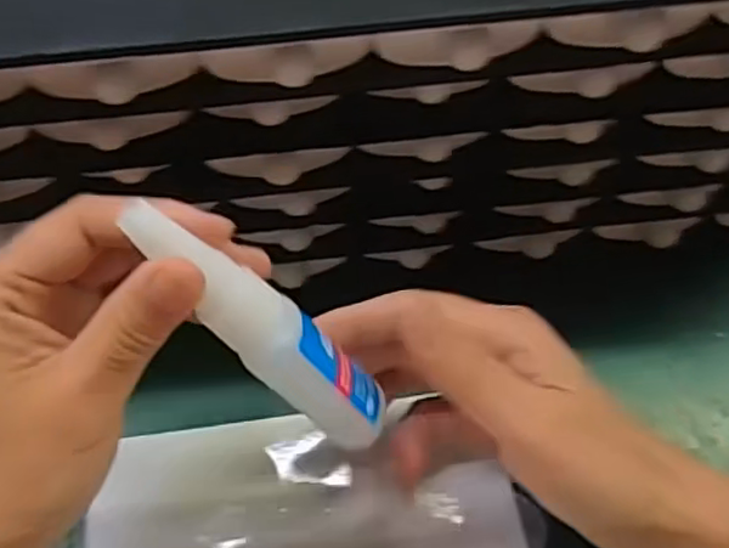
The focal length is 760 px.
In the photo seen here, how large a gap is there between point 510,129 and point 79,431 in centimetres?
19.7

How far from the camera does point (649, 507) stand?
9.76 inches

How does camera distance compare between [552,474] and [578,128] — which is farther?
[578,128]

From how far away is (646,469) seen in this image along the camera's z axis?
252 millimetres

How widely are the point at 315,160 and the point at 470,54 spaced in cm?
7.8

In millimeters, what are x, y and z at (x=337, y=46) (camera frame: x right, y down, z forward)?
(-10, -78, 256)

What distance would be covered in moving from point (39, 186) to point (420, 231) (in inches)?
6.47

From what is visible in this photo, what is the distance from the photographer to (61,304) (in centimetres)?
23.7

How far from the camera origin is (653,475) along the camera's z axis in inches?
9.92

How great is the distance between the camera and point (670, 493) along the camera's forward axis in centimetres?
25.2

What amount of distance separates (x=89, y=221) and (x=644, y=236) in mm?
267

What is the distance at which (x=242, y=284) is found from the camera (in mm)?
229

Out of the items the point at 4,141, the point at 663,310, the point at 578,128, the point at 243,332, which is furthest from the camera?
the point at 663,310

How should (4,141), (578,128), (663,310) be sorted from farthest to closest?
(663,310) > (578,128) > (4,141)

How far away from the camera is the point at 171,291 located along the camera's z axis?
20.6 centimetres

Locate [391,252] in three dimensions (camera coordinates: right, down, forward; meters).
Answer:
(0.013, -0.011, 0.372)

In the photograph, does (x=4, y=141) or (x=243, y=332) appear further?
(x=4, y=141)

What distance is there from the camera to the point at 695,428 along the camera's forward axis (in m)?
0.341

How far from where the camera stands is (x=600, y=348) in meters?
0.366

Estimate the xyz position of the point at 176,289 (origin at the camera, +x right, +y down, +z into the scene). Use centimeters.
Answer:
(-5.1, 0.4, 20.6)

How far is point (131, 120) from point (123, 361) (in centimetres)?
10.3

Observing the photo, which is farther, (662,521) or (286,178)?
(286,178)
